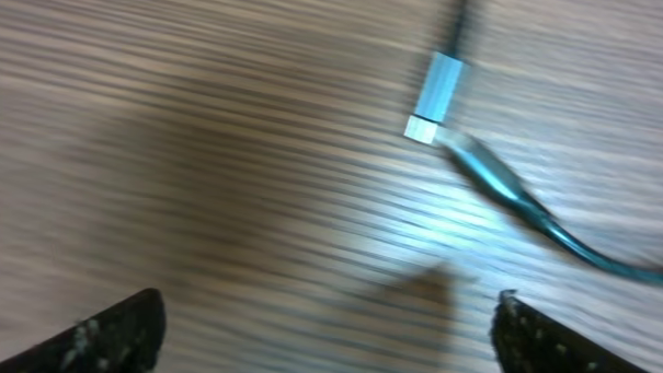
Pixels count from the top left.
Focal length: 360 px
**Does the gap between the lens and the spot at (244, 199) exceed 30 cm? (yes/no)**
no

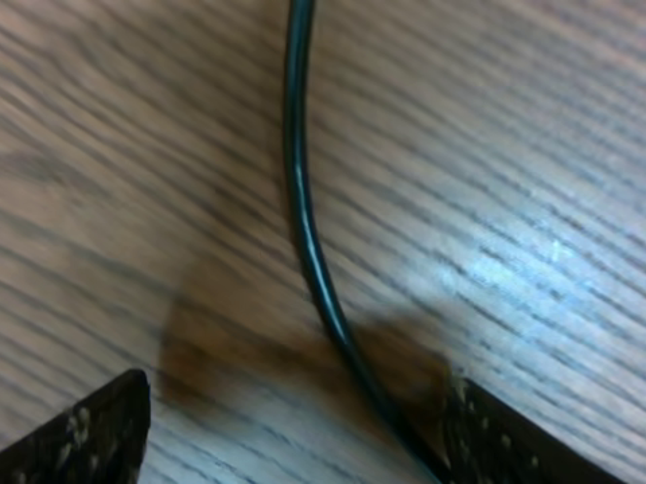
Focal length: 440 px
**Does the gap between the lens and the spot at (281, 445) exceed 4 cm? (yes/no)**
yes

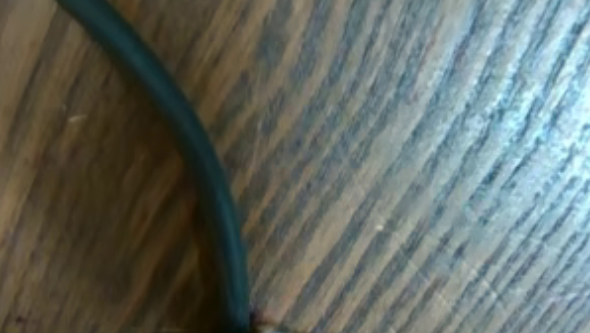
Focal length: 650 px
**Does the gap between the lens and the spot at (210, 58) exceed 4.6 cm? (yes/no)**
yes

